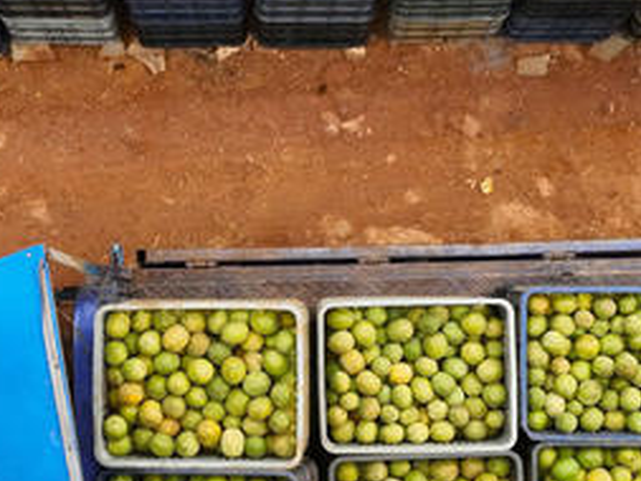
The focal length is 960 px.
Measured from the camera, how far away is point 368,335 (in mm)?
4635

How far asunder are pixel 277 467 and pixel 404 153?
9.60ft

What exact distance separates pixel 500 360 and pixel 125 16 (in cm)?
363

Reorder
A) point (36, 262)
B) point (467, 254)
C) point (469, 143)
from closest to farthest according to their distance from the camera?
1. point (36, 262)
2. point (467, 254)
3. point (469, 143)

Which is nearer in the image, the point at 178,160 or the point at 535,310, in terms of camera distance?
the point at 535,310

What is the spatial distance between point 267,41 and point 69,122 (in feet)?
4.80

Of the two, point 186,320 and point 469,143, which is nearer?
point 186,320

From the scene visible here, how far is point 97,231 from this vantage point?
21.8ft

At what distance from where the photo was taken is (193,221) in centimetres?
661

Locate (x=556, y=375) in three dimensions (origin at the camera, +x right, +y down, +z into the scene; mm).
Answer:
(1162, 669, 4645)

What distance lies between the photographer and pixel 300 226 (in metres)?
6.59

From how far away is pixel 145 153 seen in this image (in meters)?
6.72

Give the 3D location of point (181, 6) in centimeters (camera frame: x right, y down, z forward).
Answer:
(-83, -141, 599)

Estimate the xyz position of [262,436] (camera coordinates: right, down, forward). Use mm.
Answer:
(-268, 924, 4508)

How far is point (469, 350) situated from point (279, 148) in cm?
257

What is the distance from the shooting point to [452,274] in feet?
17.2

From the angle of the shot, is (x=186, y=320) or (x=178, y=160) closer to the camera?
(x=186, y=320)

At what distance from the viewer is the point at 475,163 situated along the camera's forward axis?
21.7ft

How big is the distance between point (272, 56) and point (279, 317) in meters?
2.70

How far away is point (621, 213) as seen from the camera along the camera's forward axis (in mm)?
6487

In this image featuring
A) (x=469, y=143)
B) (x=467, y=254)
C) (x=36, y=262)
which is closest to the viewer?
(x=36, y=262)

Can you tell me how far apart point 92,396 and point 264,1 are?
2.62 metres

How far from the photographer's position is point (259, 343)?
4.62 metres
